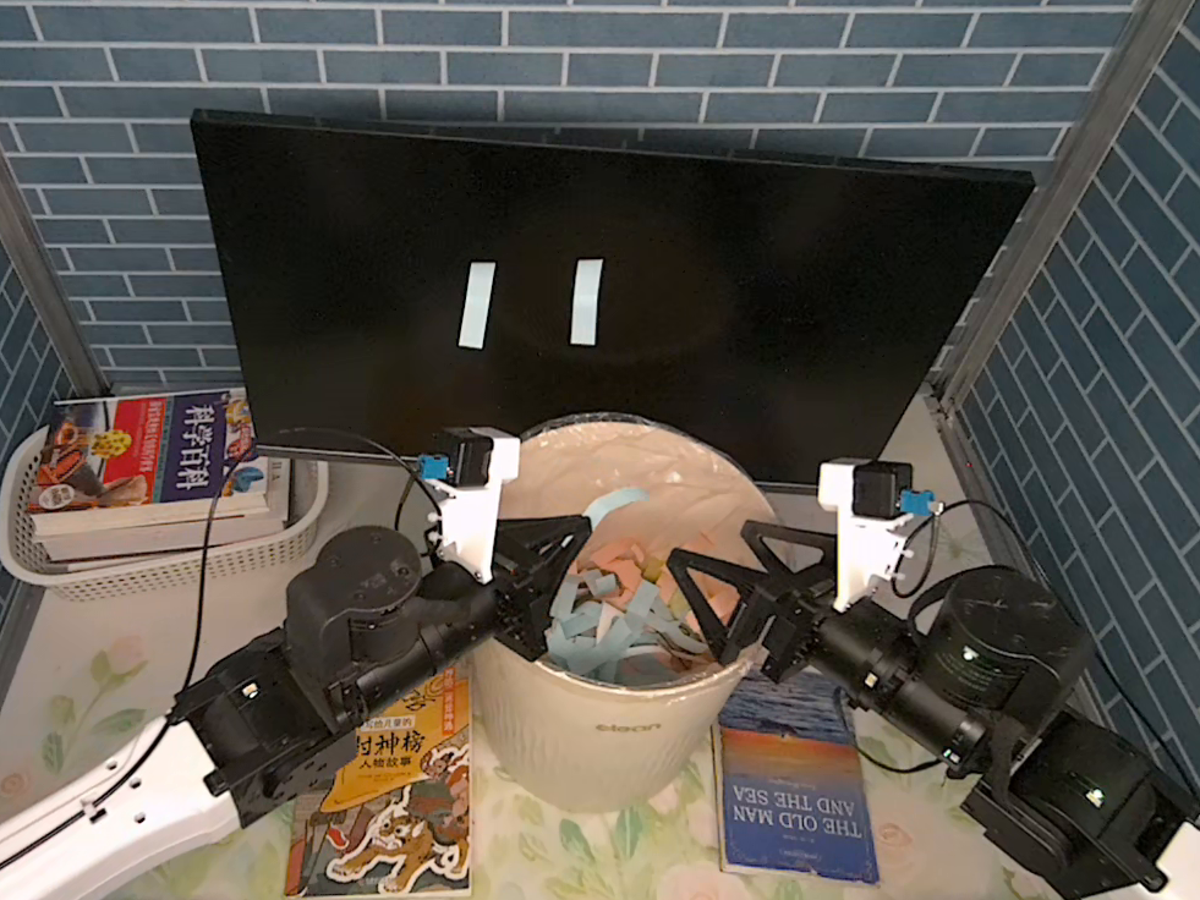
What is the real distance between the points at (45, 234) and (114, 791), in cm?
83.4
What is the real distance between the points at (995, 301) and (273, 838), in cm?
104.9
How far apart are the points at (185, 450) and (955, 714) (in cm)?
79.7
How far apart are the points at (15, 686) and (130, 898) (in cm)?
27.3
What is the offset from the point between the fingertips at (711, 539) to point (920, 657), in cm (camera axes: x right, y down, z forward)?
9.0, 5.7, -12.1
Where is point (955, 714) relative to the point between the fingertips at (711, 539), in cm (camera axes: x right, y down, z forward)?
10.9, 8.9, -12.4
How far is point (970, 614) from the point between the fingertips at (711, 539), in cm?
19.4
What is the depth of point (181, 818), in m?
0.455
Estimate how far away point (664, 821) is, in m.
0.865
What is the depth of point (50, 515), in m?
0.950
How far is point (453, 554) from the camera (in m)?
0.587
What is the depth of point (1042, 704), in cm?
45.7
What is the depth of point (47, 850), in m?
0.437
